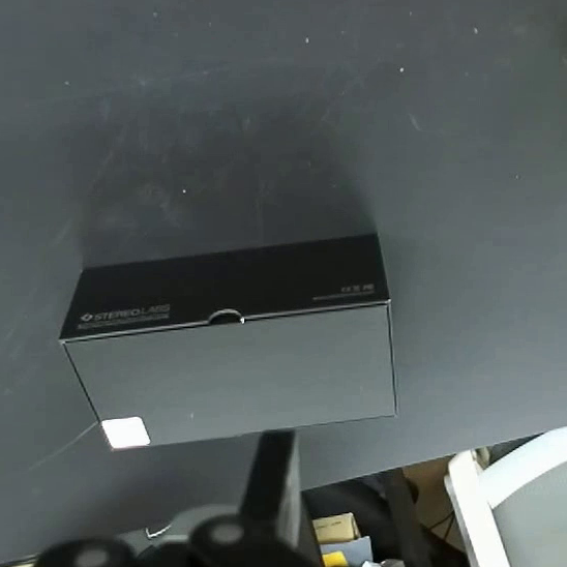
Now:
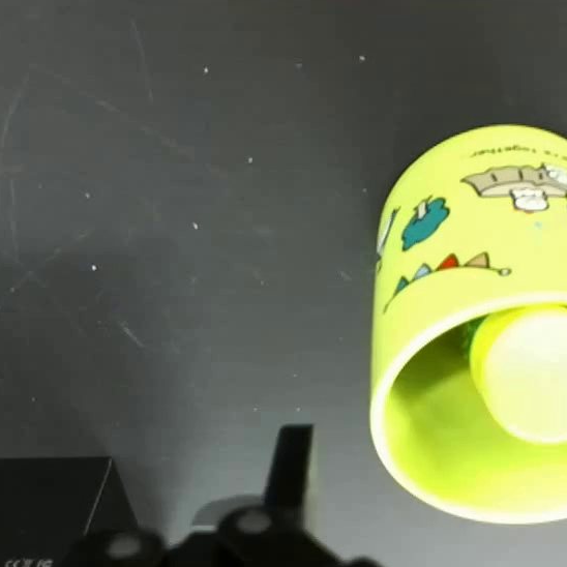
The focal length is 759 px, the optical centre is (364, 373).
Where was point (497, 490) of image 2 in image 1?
out of view
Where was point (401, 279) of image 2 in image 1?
out of view
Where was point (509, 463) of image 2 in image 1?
out of view
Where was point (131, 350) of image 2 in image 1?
[411, 137]
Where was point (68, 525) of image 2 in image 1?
[370, 269]
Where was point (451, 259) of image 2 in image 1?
out of view
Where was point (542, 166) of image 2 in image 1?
out of view
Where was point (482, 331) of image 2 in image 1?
out of view
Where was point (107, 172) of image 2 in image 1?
out of view
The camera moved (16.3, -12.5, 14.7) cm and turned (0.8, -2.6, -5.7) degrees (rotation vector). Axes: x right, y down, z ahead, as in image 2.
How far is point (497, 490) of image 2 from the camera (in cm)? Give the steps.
Match in image 1: out of view, so can't triangulate
Depth ~ 23.5 cm
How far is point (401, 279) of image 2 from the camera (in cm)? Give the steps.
Match in image 1: out of view, so can't triangulate
Depth ~ 21.3 cm
